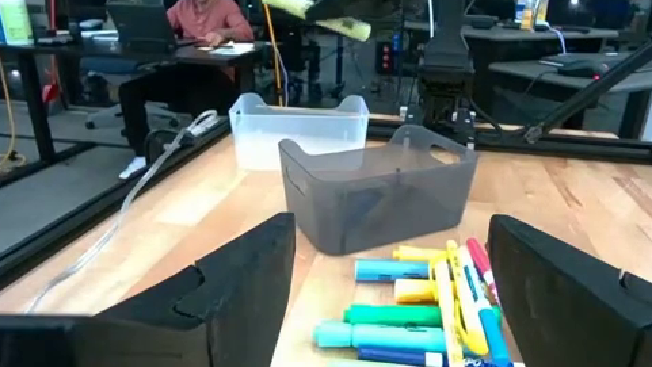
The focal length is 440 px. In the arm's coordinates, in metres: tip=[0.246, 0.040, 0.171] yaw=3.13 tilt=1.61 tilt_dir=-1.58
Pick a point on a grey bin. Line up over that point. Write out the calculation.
Grey bin: at (373, 197)
Spot straight below the gripper: below the image
Error right in the image ≈ 0.016 m
Error up in the image ≈ 0.285 m
Image right, in the arm's axes = (cos(yaw), sin(yaw)) = (cos(3.13), sin(3.13)) = (-1.000, 0.012)
Image up, in the arm's axes = (-sin(yaw), cos(yaw)) = (-0.012, -1.000)
Move = error right × image right + error up × image up = 0.016 × (-1.000, 0.012) + 0.285 × (-0.012, -1.000) = (-0.019, -0.285) m
Target = tip + move = (0.246, 0.040) + (-0.019, -0.285) = (0.227, -0.245) m
Length of the move = √((-0.019)² + (-0.285)²) = 0.286 m
Lined up already (within 0.02 m)? 0.286 ≥ 0.02, so no
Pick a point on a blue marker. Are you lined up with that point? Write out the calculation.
Blue marker: at (373, 271)
Spot straight below the gripper: below the image
Error right in the image ≈ 0.017 m
Error up in the image ≈ 0.239 m
Image right, in the arm's axes = (cos(yaw), sin(yaw)) = (cos(3.13), sin(3.13)) = (-1.000, 0.012)
Image up, in the arm's axes = (-sin(yaw), cos(yaw)) = (-0.012, -1.000)
Move = error right × image right + error up × image up = 0.017 × (-1.000, 0.012) + 0.239 × (-0.012, -1.000) = (-0.020, -0.239) m
Target = tip + move = (0.246, 0.040) + (-0.020, -0.239) = (0.226, -0.199) m
Length of the move = √((-0.020)² + (-0.239)²) = 0.240 m
Lined up (within 0.02 m)? 0.240 ≥ 0.02, so no
